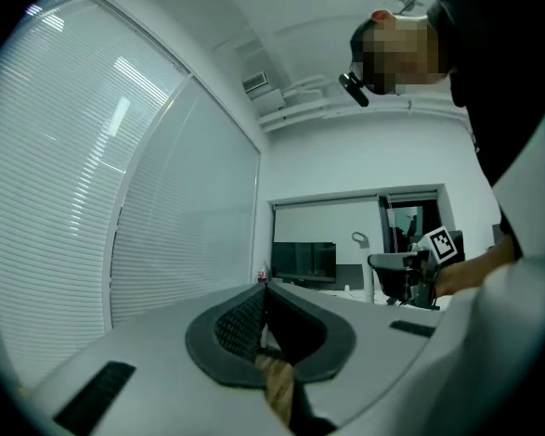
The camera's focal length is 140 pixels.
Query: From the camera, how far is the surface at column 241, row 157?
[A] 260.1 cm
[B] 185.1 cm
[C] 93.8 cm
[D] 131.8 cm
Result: D
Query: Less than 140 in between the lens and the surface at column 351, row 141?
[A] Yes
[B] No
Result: A
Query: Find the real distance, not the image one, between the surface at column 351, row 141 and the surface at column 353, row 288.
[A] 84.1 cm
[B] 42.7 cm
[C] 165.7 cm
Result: C
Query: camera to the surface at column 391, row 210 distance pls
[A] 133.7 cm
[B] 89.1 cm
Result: A
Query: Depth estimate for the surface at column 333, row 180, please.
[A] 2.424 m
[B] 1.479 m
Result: B
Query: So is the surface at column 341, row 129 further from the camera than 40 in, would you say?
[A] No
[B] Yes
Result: B
